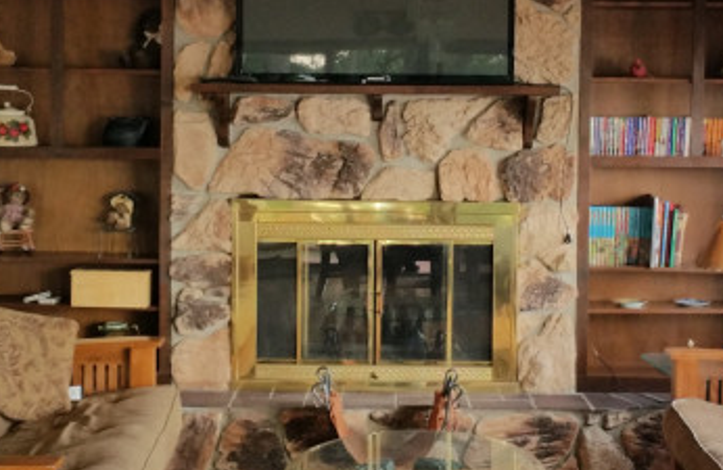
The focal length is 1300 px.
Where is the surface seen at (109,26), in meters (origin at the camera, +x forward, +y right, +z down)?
(5.74, -1.09, -0.91)

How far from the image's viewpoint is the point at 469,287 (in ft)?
18.3

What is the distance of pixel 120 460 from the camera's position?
3.88 m

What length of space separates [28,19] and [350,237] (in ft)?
5.56

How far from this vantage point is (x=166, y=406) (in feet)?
15.1

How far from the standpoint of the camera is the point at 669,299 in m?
5.77

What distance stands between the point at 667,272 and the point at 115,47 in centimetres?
260

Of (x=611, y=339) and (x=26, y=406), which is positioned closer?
(x=26, y=406)

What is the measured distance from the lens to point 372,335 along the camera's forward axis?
5.59 meters

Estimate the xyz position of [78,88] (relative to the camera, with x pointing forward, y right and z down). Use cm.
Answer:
(575, -123, -64)

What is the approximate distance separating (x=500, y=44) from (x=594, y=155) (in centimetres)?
63

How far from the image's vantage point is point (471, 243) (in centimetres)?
551

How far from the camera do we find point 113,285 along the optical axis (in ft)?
18.3

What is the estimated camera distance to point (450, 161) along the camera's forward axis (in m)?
5.48

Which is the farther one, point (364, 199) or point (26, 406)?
point (364, 199)

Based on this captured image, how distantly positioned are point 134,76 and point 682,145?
7.89ft

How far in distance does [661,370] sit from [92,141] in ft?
8.61

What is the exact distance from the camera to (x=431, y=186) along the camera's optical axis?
216 inches

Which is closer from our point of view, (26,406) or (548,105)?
(26,406)

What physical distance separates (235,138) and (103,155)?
558mm

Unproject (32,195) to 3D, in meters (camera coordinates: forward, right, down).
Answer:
(5.78, -1.43, -0.17)
